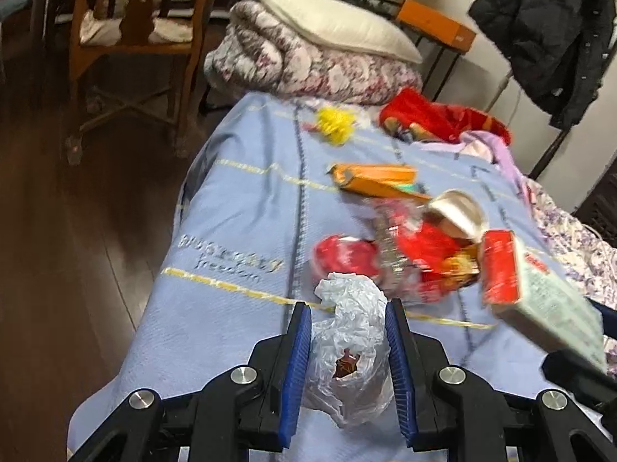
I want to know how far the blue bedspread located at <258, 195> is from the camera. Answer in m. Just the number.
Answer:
0.326
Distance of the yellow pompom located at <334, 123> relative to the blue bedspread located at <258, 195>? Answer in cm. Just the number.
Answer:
16.7
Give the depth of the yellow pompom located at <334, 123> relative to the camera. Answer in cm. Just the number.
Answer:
43.5
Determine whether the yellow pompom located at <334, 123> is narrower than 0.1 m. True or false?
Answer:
True
